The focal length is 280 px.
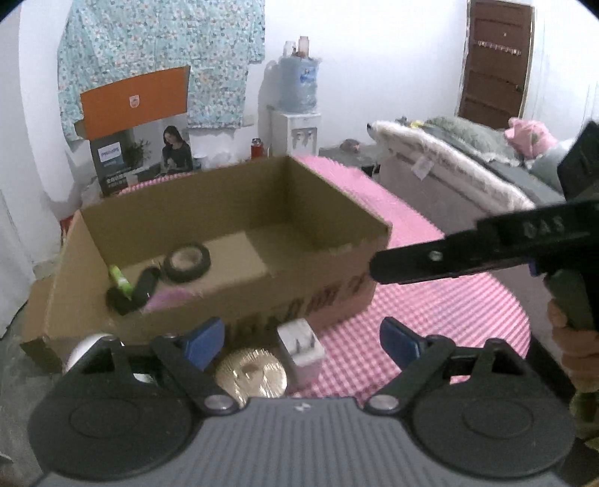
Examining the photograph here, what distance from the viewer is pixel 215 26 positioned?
1290 mm

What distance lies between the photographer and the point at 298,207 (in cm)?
42.0

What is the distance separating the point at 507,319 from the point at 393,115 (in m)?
2.463

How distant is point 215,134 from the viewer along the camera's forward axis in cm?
174.9

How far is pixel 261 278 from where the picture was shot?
200 millimetres

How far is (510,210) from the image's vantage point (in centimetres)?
51.3

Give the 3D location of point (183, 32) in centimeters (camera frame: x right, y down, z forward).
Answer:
(-76.3, -138.1, 122.5)

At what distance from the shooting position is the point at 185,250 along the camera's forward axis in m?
0.368

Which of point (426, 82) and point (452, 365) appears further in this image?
point (426, 82)

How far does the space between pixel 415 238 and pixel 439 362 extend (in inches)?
15.77

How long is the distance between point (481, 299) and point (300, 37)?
1.850 meters

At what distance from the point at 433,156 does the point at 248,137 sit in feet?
5.008

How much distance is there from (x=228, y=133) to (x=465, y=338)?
1918mm

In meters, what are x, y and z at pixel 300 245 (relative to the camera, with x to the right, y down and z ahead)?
(-0.006, -0.010, 0.411)

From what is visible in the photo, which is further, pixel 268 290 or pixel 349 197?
pixel 349 197

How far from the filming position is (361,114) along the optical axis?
2155mm

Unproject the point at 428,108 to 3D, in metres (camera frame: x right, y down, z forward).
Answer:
(1.278, -1.480, 2.404)

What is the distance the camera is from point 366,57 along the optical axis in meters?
1.848

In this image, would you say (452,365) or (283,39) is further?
(283,39)

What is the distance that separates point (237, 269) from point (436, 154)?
0.619m

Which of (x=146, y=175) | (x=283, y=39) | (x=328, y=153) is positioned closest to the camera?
(x=146, y=175)

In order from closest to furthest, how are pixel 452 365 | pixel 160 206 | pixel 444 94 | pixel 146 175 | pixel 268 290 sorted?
pixel 452 365
pixel 268 290
pixel 160 206
pixel 146 175
pixel 444 94

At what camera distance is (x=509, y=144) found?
2.941 ft
